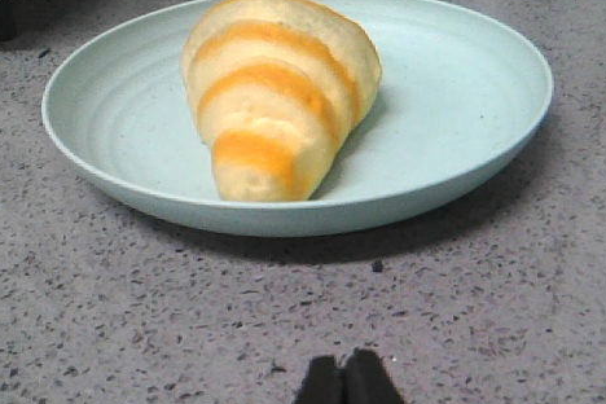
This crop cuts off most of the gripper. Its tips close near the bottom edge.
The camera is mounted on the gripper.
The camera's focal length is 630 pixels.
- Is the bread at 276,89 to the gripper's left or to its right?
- Left.
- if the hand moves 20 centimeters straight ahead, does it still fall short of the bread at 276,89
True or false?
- False.
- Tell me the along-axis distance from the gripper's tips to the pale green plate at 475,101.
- 18.5 centimeters.
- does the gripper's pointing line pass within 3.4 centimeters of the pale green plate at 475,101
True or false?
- False.
